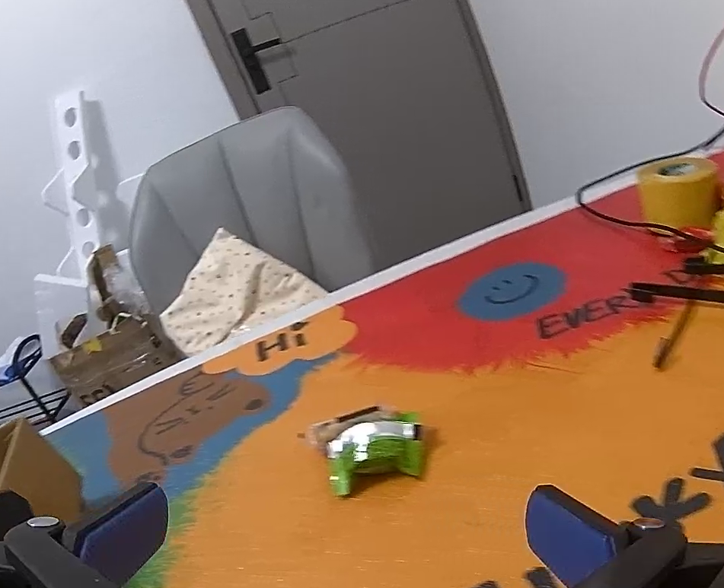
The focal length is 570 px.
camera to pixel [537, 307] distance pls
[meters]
0.443 m
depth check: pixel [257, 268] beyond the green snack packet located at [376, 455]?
Yep
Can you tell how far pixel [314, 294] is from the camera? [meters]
1.080 m
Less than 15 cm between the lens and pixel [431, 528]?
Nope
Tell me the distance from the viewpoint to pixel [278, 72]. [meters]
1.828 m
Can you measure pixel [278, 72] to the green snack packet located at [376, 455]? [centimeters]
174.9 cm
